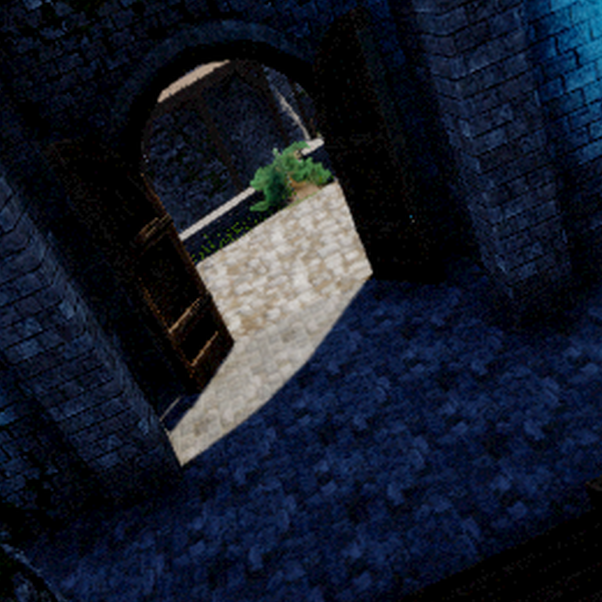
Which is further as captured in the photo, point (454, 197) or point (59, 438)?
point (454, 197)

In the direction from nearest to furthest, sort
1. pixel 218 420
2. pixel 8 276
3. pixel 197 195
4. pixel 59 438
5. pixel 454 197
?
pixel 8 276 → pixel 59 438 → pixel 218 420 → pixel 454 197 → pixel 197 195

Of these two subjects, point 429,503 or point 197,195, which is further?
point 197,195

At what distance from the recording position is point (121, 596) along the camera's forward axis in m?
7.25

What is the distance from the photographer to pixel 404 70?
10498mm

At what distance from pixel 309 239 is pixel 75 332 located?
7348mm

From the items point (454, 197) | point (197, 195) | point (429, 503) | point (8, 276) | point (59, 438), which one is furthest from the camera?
point (197, 195)

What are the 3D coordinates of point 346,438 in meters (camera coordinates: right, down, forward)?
(0.51, 1.56, 8.17)

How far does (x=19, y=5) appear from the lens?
1007cm

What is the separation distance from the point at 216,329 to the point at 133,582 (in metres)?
4.66

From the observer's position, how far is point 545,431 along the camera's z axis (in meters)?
6.90

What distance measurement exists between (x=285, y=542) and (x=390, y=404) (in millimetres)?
2220

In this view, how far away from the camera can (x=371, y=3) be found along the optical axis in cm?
1019

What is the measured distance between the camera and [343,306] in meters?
11.3

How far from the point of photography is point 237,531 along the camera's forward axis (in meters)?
7.45

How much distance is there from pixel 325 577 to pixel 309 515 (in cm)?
97

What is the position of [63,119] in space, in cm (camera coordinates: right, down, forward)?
(-292, -212, 1050)

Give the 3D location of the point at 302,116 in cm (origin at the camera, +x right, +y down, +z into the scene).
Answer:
(31, -915, 4263)

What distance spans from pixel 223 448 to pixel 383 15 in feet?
18.9

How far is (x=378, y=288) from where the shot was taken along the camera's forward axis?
1142 centimetres

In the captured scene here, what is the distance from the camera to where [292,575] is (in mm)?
6508

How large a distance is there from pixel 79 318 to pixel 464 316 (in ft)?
15.2
